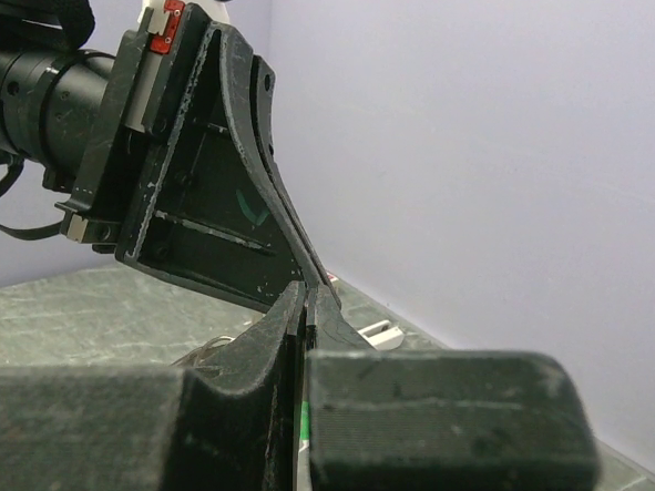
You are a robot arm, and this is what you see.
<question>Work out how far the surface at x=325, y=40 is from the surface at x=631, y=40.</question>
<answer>My estimate is 46.7cm.</answer>
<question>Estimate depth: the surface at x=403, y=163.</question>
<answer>Looks like 70.1cm.</answer>
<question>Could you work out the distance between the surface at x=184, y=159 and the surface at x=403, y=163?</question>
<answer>Around 56.9cm, point to point.</answer>
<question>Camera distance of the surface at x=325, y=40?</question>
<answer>Close to 75.9cm.</answer>
